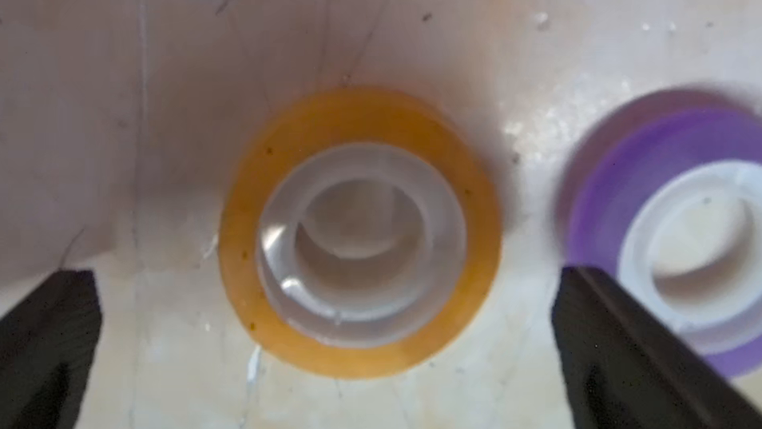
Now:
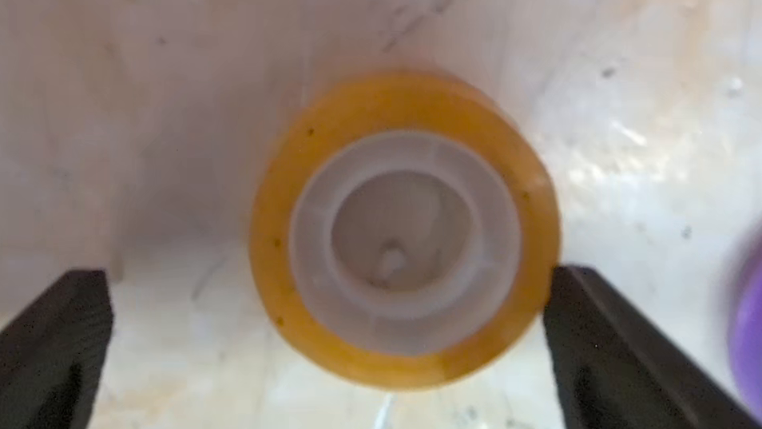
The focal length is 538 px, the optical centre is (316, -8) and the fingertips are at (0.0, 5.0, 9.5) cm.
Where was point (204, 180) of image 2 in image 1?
[56, 149]
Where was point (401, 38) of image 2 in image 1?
out of view
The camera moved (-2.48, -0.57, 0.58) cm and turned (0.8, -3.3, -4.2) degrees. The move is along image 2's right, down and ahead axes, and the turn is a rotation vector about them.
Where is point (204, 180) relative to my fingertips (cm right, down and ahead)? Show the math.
In image 1: (56, 149)
Lens distortion: small
With the camera's turn undone = (56, 149) rotated by (-0.8, 3.3, 4.2) degrees = (82, 135)
Disparity in x = 82 - 204 = -122 px
Pixels from centre = 82 - 316 = -234 px
Depth = (focal length * move right - pixels from centre * move ahead) / disparity = (538 * (-2.48) - (-234) * 0.58) / (-122) = (-1334.24 - (-135.72)) / (-122) = -1198.52 / (-122) = 9.8 cm
Right of the camera: about -2.0 cm
Down from the camera: about 3.2 cm
Offset = (right, down, depth) - fingertips = (-2.0, 3.2, 9.8) - (0.0, 5.0, 9.5) = (-2.0, -1.8, 0.3) cm
Would closing now pinch that exact spot? maybe
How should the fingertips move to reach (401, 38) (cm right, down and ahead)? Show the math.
In image 1: out of view, so can't triangulate
Depth: about 9.3 cm
Right of the camera = (x - centre x) * depth / focal length = (401 - 316) * 9.3 / 538 = 1.5 cm
Down from the camera = (y - centre y) * depth / focal length = (38 - (-8)) * 9.3 / 538 = 0.8 cm
Offset = (right, down, depth) - fingertips = (1.5, 0.8, 9.3) - (0.0, 5.0, 9.5) = (1.5, -4.2, -0.2) cm
Would closing now pinch that exact spot? no
